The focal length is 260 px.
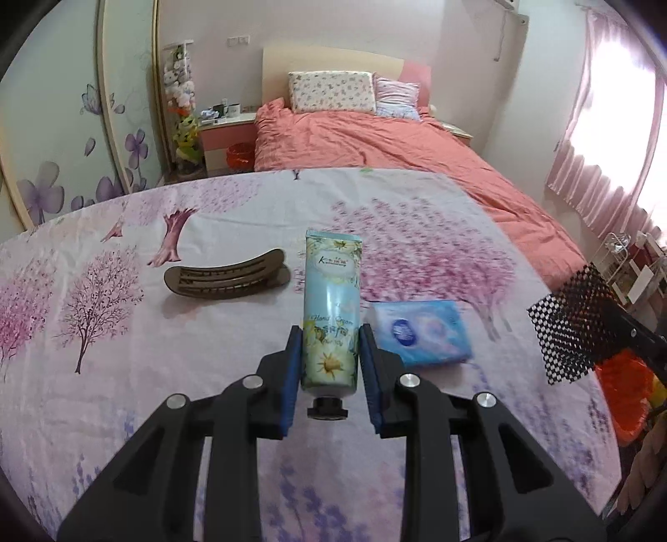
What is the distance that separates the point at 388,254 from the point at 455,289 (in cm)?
7.4

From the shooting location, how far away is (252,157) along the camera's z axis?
1.505 metres

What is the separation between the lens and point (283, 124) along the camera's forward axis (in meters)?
1.283

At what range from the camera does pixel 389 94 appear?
66.08 inches

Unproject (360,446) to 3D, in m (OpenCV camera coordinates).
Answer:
(0.017, 0.105, 0.128)

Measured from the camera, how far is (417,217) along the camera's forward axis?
0.977ft

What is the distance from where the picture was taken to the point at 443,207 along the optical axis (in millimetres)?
323

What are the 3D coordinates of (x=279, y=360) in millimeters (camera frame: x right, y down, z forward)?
(-19, 32, 87)

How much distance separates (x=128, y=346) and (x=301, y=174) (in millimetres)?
302

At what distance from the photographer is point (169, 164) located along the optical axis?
5.633 ft

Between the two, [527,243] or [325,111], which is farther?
[325,111]

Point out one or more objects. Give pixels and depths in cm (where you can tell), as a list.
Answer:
- table [125,417]
- hand cream tube [332,309]: 10.9 cm
- blue tissue pack [421,334]: 16.4 cm
- brown hair clip [227,279]: 19.4 cm

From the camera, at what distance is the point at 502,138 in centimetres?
216.8

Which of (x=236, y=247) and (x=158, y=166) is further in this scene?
(x=158, y=166)

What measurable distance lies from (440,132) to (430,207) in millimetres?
1765

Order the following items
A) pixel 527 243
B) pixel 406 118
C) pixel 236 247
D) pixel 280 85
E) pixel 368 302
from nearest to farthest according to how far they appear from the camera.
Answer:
pixel 368 302, pixel 236 247, pixel 527 243, pixel 280 85, pixel 406 118

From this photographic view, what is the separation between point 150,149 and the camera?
1.375 m

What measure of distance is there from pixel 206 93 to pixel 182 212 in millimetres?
1959
